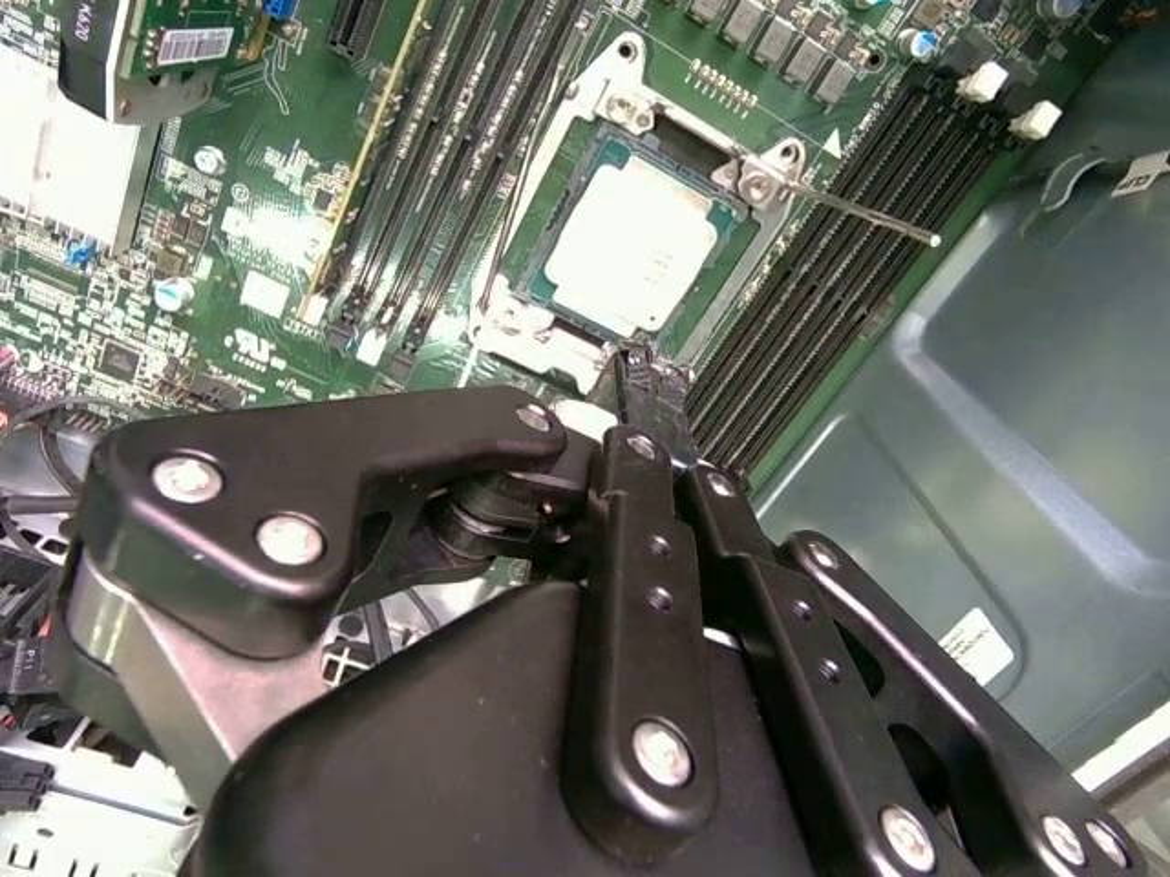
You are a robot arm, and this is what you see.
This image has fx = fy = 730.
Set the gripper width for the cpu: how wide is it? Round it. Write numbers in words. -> four centimetres
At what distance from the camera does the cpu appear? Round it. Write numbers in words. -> twenty-two centimetres
